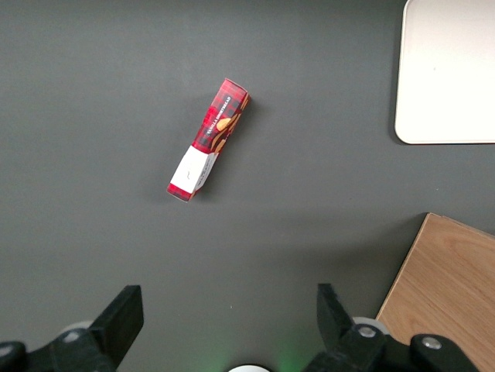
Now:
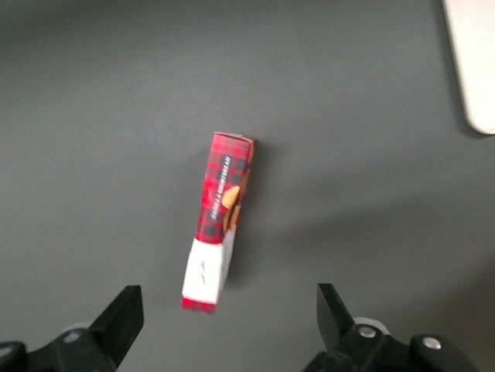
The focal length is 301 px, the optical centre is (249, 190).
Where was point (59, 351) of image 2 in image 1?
on the gripper
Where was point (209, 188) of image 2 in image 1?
[211, 113]
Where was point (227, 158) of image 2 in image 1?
[229, 97]
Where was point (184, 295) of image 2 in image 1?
[171, 182]
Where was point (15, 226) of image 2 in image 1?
[52, 107]
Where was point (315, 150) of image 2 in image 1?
[289, 118]
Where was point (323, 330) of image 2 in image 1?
on the gripper
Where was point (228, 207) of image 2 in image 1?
[220, 130]
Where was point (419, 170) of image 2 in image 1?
[354, 154]
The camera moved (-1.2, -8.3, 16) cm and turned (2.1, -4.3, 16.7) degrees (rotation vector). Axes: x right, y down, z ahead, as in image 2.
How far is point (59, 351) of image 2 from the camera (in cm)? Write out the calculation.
Same point in image 1: it moves with the camera, so can't triangulate
Depth: about 9.7 cm
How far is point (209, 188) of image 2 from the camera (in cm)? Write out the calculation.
Same point in image 1: (211, 113)
Lens distortion: small
Without the rotation = (211, 113) rotated by (-2.1, 4.3, -16.7) degrees = (215, 136)
Disparity in y = 136 - 188 = -52 px
Pixels from centre = 136 - 190 = -54 px
Depth = (focal length * move down - pixels from centre * move ahead) / disparity = (301 * (-8.3) - (-54) * 16) / (-52) = (-2498.3 - (-864)) / (-52) = -1634.3 / (-52) = 31.4 cm
